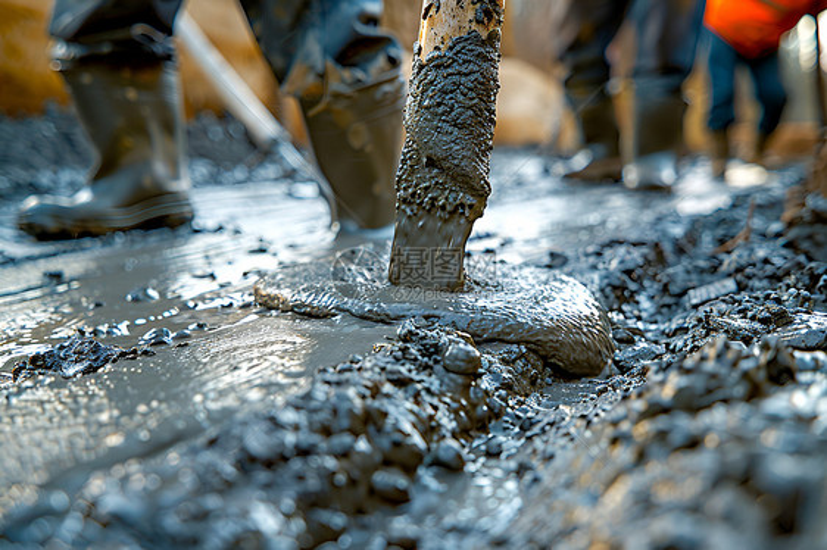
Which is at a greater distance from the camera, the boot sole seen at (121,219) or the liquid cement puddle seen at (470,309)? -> the boot sole
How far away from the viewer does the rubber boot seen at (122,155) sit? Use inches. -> 51.3 in
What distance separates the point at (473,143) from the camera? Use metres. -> 0.810 m
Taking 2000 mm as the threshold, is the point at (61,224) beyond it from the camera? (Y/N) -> N
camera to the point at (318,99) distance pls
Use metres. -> 1.115 m
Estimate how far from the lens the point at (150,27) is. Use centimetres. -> 127.9 cm
